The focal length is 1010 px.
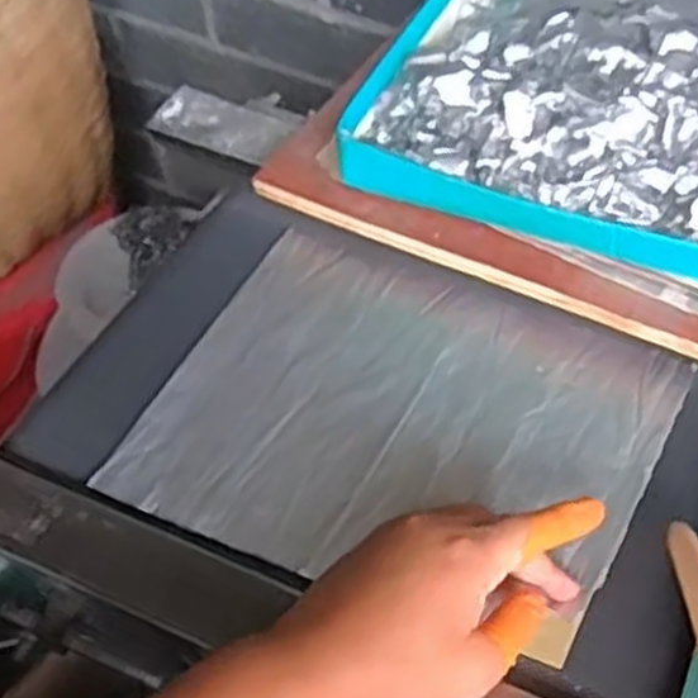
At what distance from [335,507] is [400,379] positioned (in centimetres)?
8.3

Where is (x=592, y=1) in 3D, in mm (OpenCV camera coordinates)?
(148, -204, 622)

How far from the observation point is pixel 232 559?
507mm

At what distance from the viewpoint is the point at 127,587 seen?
1.660 feet

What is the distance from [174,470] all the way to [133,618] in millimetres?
76

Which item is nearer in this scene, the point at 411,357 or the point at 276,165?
the point at 411,357

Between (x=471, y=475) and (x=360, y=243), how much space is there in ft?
0.565

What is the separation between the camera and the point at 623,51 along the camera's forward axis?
0.579m

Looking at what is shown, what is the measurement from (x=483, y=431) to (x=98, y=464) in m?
0.196

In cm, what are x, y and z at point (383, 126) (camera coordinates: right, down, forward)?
(2.3, -12.5, 61.1)

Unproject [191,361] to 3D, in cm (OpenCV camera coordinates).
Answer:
(-8.2, 1.0, 57.8)

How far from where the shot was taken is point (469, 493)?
49.7cm

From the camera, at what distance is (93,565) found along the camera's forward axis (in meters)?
0.506

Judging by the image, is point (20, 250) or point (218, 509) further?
point (20, 250)

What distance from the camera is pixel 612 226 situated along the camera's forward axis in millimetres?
529

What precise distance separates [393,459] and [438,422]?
0.032m

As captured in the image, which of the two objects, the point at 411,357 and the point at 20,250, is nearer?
the point at 411,357

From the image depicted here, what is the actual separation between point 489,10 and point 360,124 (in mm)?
146

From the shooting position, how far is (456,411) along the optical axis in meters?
0.532

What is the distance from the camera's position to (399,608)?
0.385 meters

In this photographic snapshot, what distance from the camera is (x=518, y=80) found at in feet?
1.924

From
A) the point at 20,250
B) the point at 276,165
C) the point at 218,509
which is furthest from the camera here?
the point at 20,250

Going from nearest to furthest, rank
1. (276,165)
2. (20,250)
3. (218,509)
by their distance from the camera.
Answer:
(218,509) < (276,165) < (20,250)
